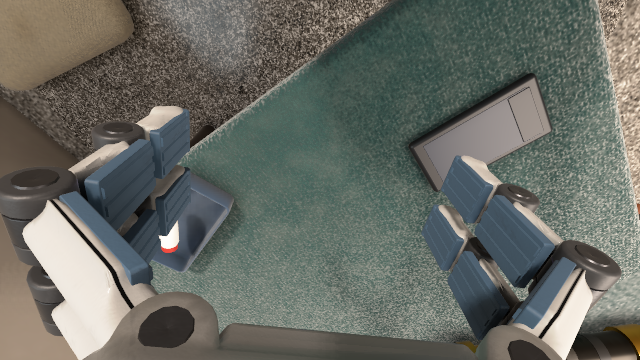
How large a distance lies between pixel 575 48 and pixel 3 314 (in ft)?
4.33

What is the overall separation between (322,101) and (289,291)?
363mm

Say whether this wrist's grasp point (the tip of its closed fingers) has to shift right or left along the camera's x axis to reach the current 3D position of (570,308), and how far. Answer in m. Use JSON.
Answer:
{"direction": "right", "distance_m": 0.060}

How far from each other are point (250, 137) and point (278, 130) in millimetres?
40

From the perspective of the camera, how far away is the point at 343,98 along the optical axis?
40.0cm

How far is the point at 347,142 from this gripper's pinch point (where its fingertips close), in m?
0.29

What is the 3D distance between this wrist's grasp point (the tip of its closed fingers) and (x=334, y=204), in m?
0.34

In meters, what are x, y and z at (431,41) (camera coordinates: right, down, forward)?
(0.133, -0.165, 0.368)

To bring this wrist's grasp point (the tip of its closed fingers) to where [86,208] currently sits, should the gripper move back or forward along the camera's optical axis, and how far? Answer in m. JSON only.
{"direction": "back", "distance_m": 0.081}

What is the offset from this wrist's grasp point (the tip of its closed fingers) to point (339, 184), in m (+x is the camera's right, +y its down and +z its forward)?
(0.030, 0.007, 0.316)

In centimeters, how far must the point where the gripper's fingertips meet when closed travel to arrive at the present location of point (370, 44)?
27.8

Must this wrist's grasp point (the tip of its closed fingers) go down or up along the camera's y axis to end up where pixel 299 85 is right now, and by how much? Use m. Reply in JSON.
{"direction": "up", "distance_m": 0.119}

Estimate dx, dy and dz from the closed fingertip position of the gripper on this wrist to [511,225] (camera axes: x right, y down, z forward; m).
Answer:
(0.065, 0.016, -0.045)

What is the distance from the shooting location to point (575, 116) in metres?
0.42

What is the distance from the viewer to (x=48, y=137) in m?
1.16

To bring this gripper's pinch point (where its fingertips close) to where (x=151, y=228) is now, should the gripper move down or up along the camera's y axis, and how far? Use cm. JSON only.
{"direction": "down", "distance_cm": 1.8}

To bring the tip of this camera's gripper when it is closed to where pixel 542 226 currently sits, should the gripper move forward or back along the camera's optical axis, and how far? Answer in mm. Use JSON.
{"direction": "back", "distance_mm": 48}

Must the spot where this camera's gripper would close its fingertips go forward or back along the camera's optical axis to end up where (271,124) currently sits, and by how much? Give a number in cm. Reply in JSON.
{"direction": "forward", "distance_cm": 26.6}

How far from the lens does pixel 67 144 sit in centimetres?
118.9

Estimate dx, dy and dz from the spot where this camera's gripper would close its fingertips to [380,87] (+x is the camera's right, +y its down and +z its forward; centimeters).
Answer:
(7.7, -11.7, 24.5)
